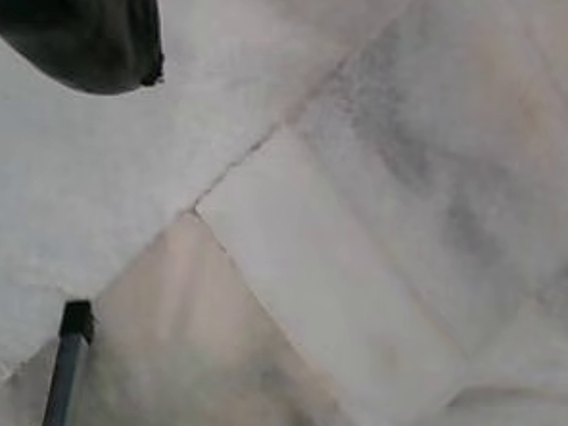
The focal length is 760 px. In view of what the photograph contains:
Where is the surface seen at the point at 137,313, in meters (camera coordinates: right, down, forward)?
(-0.126, 0.087, 0.706)

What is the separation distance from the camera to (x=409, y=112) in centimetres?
65.0

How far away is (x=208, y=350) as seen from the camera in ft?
2.338

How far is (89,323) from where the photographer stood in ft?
2.301

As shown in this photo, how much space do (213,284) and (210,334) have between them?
0.047 metres

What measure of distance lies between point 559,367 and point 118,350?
15.92 inches

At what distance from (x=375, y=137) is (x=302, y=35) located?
0.351 ft

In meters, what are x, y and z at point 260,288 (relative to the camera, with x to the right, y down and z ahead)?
(-0.019, 0.066, 0.696)

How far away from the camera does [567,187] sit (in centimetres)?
66.1

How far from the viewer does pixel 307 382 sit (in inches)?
28.27

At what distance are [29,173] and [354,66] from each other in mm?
289

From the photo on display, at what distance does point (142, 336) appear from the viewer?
71.1 cm

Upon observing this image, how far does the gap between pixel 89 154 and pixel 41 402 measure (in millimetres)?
229

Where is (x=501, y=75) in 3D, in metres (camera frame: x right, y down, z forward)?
(0.188, -0.118, 0.637)

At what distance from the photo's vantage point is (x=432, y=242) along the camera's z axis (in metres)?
0.678

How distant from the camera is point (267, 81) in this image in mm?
652

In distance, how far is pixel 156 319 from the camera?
0.707 metres

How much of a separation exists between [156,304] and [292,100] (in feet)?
0.710
